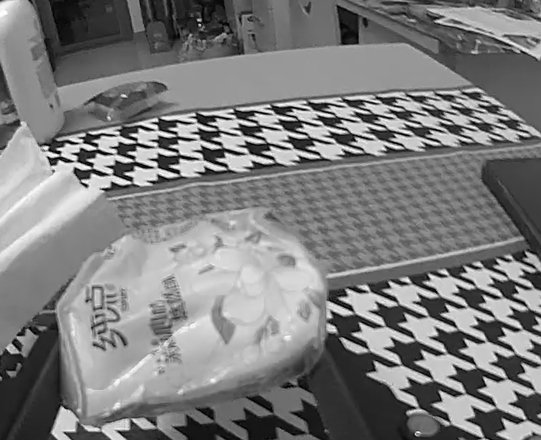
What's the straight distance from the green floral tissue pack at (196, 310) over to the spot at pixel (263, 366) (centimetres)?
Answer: 2.2 centimeters
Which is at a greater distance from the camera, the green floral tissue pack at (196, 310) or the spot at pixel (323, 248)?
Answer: The spot at pixel (323, 248)
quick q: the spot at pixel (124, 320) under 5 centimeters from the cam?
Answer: No
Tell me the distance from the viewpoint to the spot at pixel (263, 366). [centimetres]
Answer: 10.4 centimeters
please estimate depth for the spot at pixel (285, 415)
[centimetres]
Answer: 16.8 centimeters
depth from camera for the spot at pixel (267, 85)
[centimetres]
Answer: 45.1 centimeters
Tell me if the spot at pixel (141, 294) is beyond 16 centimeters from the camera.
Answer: No
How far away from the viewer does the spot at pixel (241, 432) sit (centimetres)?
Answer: 16.2 centimeters
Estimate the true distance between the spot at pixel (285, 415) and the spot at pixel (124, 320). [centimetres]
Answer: 9.6 centimeters
